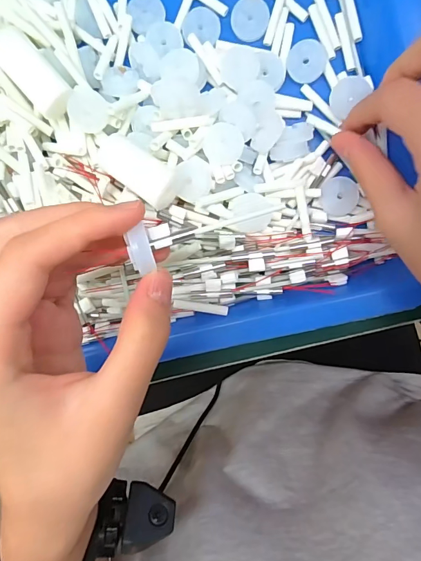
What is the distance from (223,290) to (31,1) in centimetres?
18.7

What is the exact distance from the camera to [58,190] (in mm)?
209

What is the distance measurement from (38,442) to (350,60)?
0.238 m

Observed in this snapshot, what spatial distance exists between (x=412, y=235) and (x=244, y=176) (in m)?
0.090

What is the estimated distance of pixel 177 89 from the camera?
19.5 cm

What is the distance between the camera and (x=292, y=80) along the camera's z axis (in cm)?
21.9

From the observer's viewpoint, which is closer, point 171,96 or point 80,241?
point 80,241

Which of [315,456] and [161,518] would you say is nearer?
[161,518]

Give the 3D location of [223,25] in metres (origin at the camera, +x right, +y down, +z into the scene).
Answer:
(0.007, -0.143, 0.219)

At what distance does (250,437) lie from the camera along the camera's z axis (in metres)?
0.346

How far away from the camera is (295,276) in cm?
20.8

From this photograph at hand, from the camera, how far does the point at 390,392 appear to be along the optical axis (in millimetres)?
396

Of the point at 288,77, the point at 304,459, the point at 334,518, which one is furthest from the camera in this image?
the point at 304,459

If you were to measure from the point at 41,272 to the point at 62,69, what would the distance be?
13.3 centimetres

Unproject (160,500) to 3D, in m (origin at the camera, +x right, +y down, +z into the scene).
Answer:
(-0.030, 0.131, 0.229)

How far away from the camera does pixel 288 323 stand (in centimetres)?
21.1

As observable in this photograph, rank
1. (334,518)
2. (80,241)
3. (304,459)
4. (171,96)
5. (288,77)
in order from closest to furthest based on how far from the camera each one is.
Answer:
(80,241)
(171,96)
(288,77)
(334,518)
(304,459)

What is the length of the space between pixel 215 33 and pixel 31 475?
0.232 meters

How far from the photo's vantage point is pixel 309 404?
0.395 metres

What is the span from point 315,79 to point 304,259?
102 mm

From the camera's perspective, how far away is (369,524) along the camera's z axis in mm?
222

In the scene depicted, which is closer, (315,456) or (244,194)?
(244,194)

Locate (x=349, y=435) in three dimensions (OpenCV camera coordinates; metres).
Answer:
(0.111, 0.124, 0.309)
